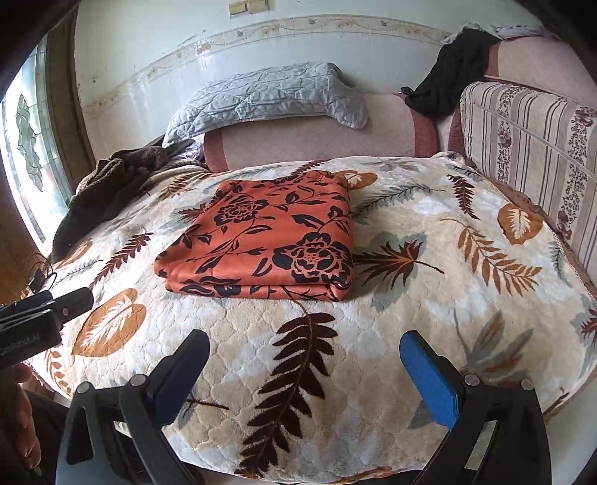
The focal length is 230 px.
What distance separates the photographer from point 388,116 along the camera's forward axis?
1.903 feet

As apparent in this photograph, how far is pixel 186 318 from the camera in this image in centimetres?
23.3

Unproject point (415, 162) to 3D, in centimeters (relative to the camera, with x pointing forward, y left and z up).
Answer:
(56.2, -32.7, 29.2)

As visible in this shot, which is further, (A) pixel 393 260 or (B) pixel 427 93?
(B) pixel 427 93

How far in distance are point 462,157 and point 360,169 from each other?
43.2 centimetres

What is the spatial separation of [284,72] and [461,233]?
0.739 meters

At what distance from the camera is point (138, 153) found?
60.9 centimetres

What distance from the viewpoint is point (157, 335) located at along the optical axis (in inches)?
8.51

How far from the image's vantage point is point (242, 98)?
0.520m

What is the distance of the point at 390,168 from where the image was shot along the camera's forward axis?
1.730ft

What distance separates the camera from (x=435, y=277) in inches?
9.51

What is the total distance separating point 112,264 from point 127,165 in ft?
1.652

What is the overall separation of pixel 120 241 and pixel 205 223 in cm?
25.3

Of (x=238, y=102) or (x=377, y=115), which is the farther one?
(x=377, y=115)

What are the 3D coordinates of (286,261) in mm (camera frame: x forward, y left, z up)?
(222, 16, 1)

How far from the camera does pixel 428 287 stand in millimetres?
232

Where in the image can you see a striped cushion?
(530, 149)

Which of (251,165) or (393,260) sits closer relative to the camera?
(393,260)
